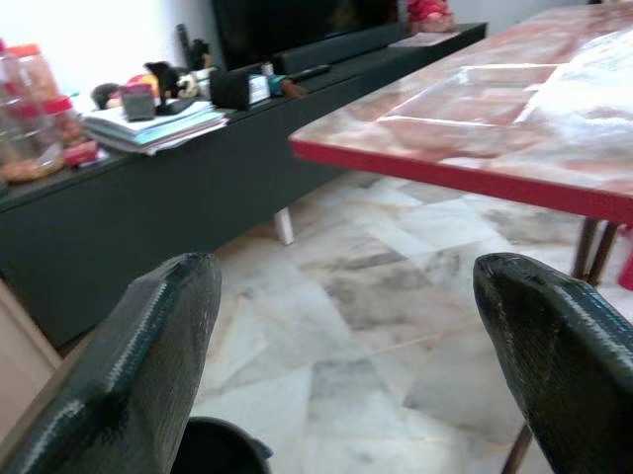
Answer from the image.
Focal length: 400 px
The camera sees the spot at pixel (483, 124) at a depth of 12.4 in.
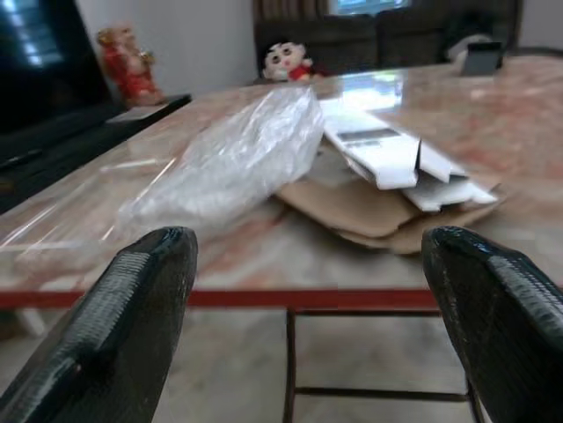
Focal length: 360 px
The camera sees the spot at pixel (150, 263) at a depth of 2.8 in.
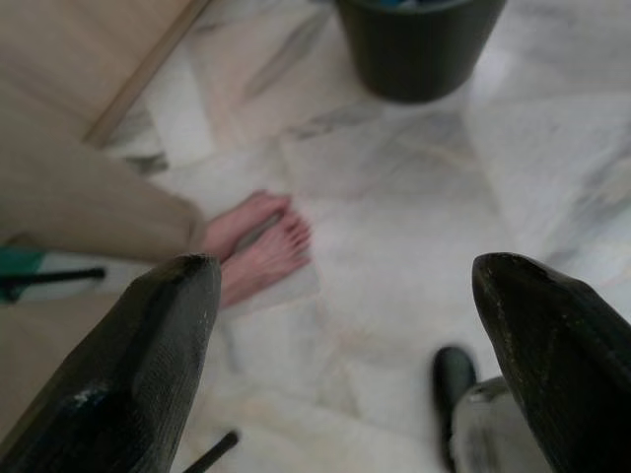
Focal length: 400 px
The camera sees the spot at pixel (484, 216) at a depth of 25.2 in.
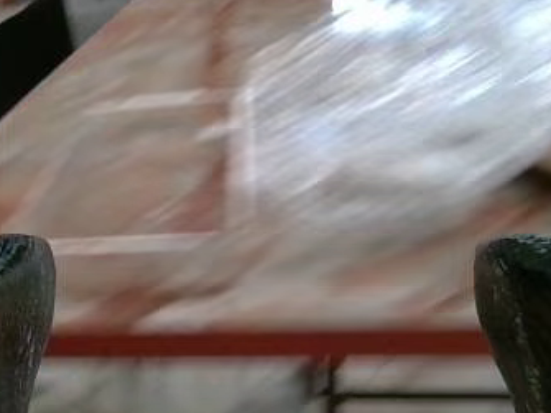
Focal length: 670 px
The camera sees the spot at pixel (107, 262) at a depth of 11.1 in.
